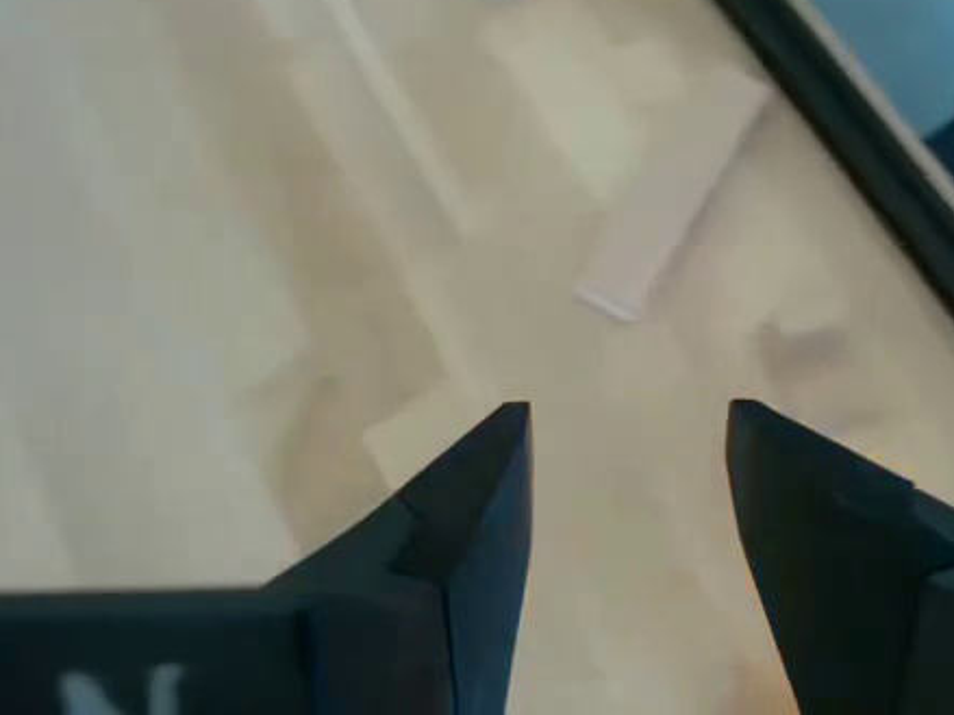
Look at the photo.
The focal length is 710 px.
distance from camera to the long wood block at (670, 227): 30.6 cm
